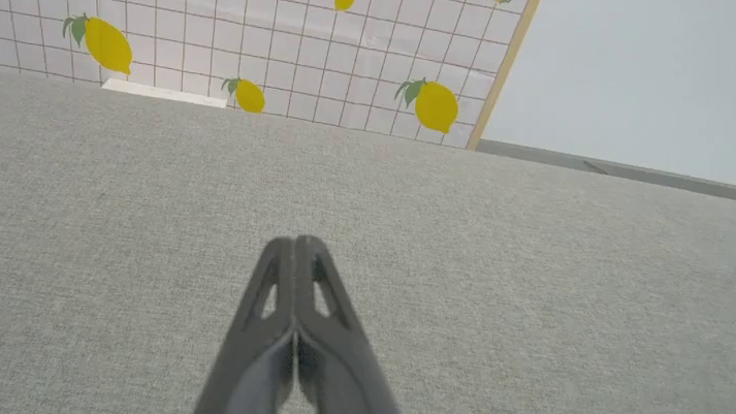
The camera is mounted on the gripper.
distance camera to the point at <665, 393> ... 26 cm
nearest pick (the point at <73, 247>, the point at <699, 136>) ... the point at <73, 247>
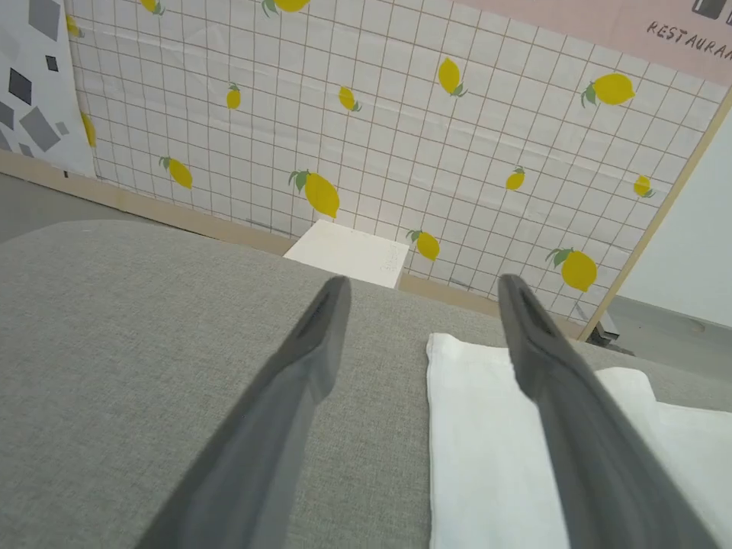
distance camera to the point at <541, 165> ... 70 cm
nearest pick (the point at <650, 96>, the point at <140, 120>) ... the point at <650, 96>
